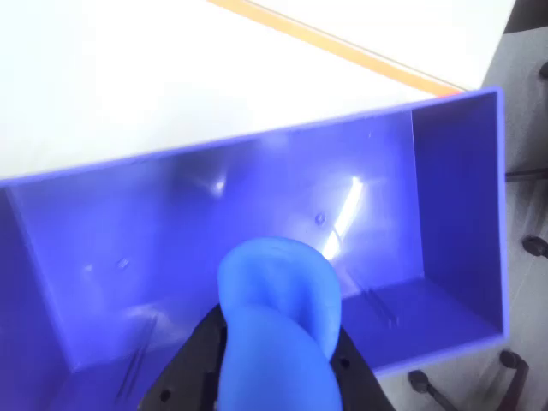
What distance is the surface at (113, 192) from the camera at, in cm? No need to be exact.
21
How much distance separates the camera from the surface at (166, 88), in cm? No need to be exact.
20
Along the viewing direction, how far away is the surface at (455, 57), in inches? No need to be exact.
9
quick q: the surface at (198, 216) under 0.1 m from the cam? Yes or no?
No.
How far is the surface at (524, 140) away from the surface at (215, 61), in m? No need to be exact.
1.14
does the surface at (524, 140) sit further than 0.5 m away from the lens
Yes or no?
Yes.
